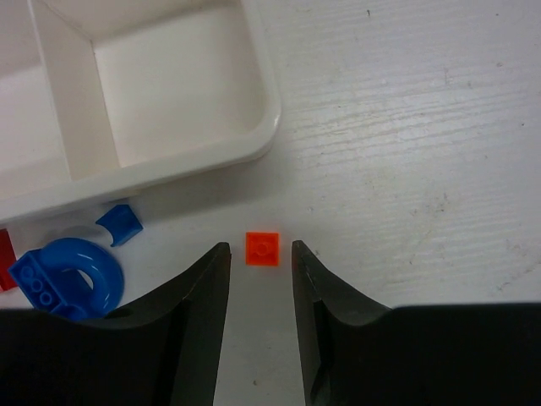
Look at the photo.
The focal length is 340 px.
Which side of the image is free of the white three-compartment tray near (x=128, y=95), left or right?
right
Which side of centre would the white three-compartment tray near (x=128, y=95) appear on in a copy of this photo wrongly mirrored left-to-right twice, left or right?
left
